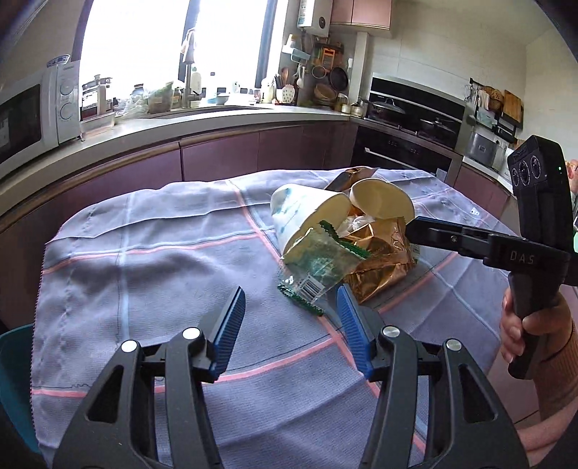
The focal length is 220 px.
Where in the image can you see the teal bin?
(11,378)

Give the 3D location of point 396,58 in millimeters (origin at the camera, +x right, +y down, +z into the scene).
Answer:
(990, -1644, 1425)

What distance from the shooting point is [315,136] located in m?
1.188

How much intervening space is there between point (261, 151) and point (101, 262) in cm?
76.5

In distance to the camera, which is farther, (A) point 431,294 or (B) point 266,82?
(B) point 266,82

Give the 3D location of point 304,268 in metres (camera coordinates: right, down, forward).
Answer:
(0.012, 0.033, 0.207)

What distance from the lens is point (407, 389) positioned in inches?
1.85

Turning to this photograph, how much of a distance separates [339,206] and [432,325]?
0.511 ft

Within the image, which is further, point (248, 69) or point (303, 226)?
point (248, 69)

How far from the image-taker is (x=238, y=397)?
0.111 m

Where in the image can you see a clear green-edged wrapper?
(318,271)

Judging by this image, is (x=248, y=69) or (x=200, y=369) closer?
(x=200, y=369)

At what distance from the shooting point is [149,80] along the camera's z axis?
0.700 meters

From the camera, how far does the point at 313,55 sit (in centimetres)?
156.9

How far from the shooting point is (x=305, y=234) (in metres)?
0.202

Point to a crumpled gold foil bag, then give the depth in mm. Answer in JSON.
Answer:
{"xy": [383, 259], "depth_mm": 205}

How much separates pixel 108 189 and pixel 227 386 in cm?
50.7

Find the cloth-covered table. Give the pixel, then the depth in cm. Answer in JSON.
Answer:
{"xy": [163, 274], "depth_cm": 18.4}

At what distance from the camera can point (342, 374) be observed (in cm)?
13.5

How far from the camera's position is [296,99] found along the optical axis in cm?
162.3

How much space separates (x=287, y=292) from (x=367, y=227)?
0.103 metres
